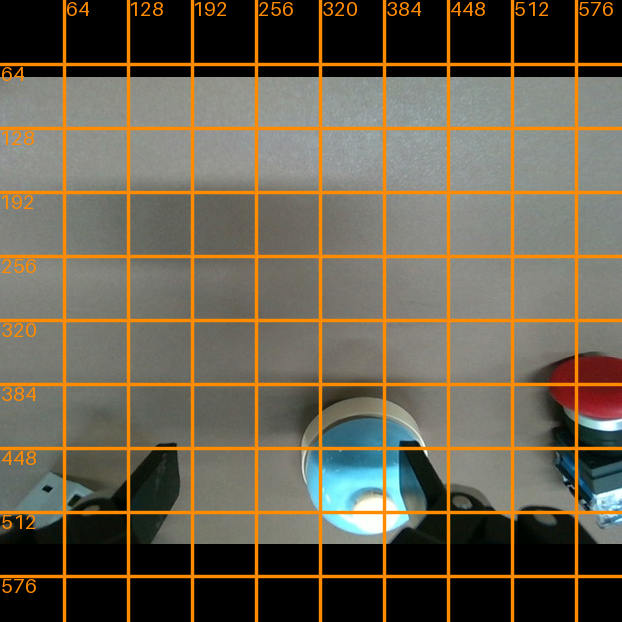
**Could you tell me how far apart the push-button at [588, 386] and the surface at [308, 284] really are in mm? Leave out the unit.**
125

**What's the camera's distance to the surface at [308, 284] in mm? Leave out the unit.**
163

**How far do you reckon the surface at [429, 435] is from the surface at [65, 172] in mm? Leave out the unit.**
201

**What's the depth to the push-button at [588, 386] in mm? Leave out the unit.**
156

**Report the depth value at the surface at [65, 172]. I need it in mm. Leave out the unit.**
148

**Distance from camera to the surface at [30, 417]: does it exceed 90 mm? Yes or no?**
Yes.

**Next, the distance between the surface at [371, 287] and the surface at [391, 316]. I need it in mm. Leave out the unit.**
17

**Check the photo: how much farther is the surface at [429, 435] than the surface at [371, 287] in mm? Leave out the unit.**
27

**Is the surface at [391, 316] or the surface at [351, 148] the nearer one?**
surface at [351, 148]

